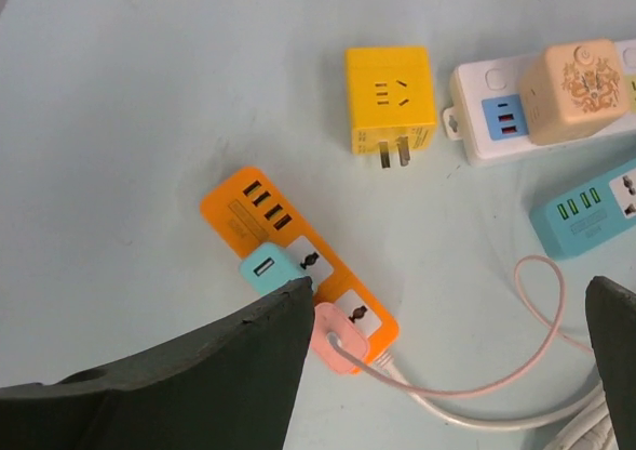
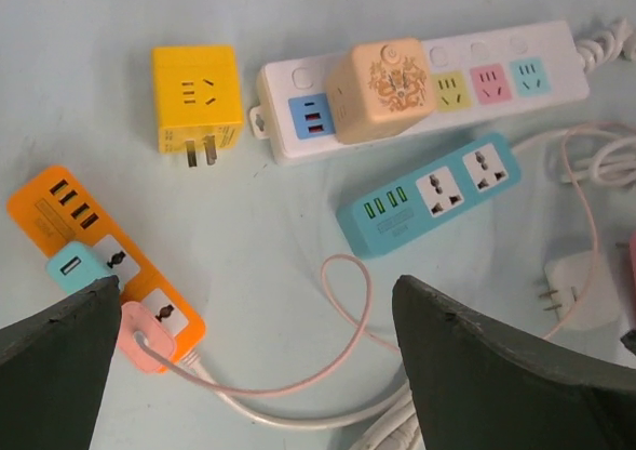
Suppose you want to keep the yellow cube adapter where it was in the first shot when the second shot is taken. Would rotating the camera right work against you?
Yes.
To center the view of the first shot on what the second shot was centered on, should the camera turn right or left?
Right.
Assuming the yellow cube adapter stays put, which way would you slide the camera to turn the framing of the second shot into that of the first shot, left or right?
Left.
